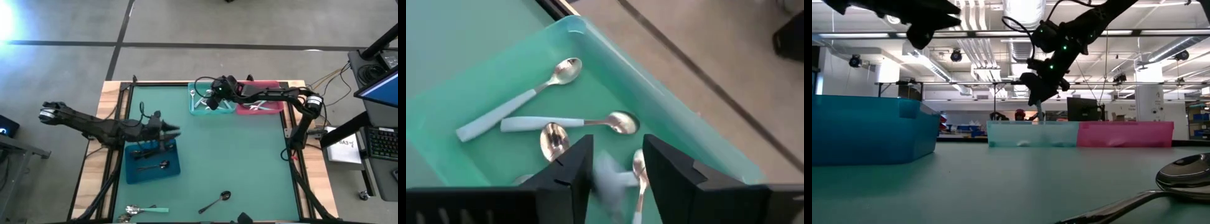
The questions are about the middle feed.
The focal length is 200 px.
### how far sideways is the teal bin near 611,46 from the tool tip
Left by 0.3 cm

### How far is the teal bin near 611,46 beyond where the jaws currently end, along the gripper axis?
13.7 cm

### wrist view, fingers at the teal bin near 611,46, up or down?
Up

